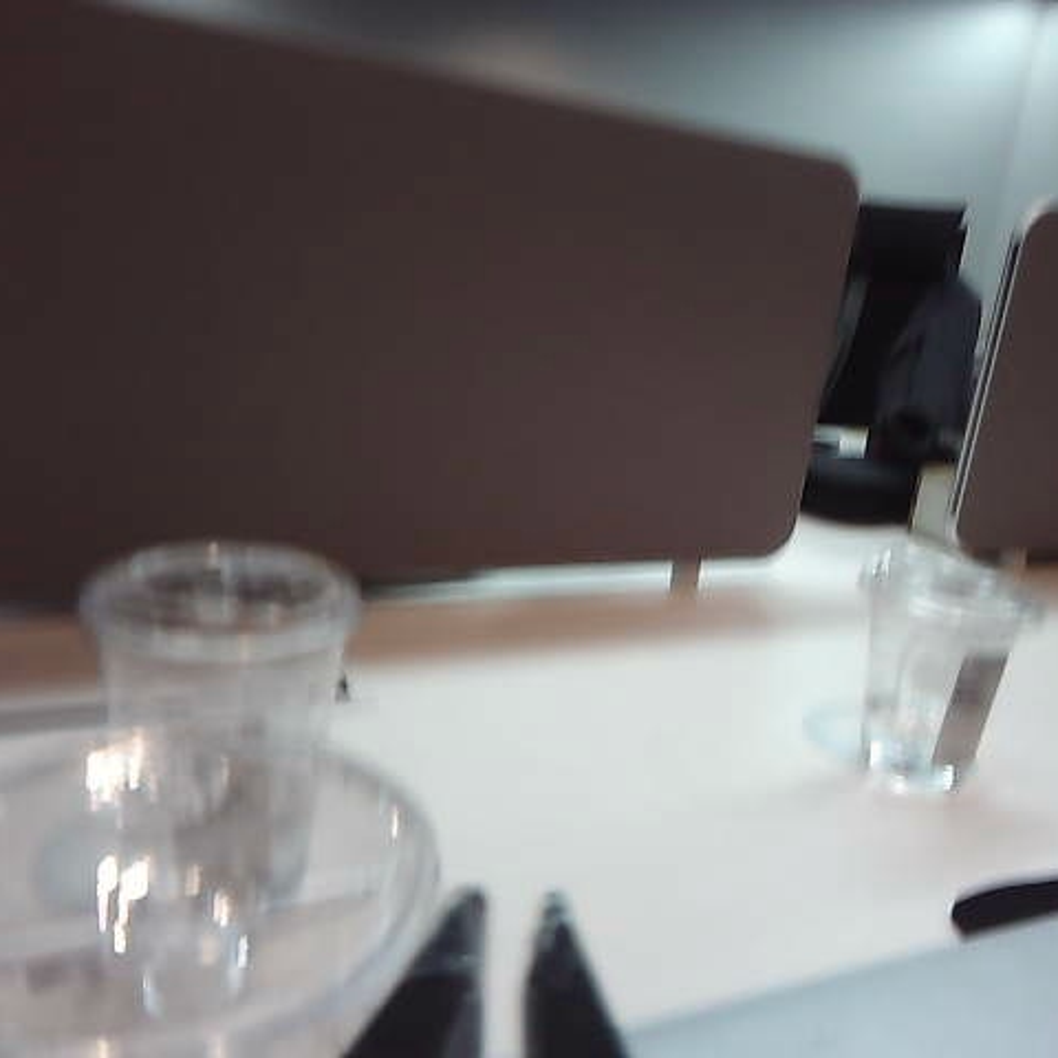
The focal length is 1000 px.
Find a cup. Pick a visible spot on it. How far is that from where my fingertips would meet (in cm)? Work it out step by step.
Where the fingertips would meet: at (511, 932), depth ≈ 9.5 cm
Cup: at (946, 616), depth ≈ 52.4 cm
Ahead = object depth − fingertip depth = 52.4 − 9.5 = 42.9 cm
Right of the fingertips ≈ 18.5 cm
Down from the fingertips ≈ 0.6 cm
Total distance = √(ahead² + right² + down²) = √(42.9² + 18.5² + 0.6²) = 46.7 cm
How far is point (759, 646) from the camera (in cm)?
75.7
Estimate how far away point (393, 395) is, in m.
0.679
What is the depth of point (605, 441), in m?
0.767
